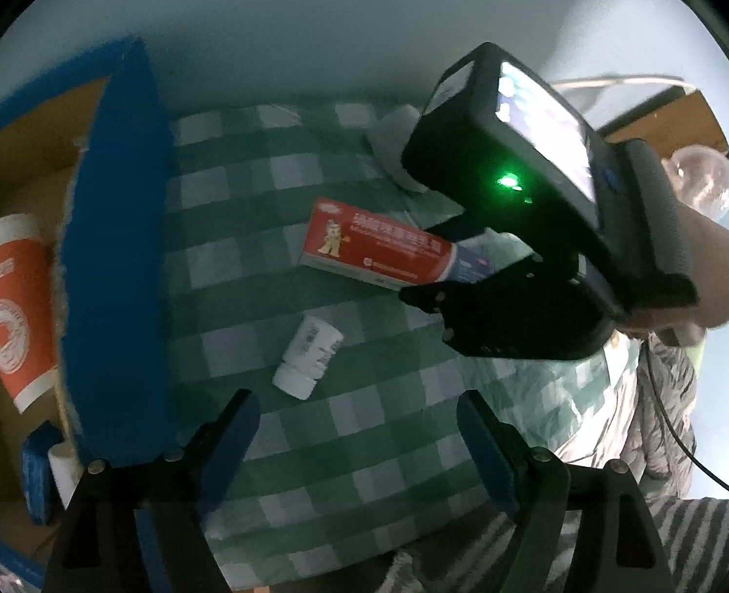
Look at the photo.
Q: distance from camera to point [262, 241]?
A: 196 mm.
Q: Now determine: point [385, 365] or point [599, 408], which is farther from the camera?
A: Point [599, 408].
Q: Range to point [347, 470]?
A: 191 mm from the camera.
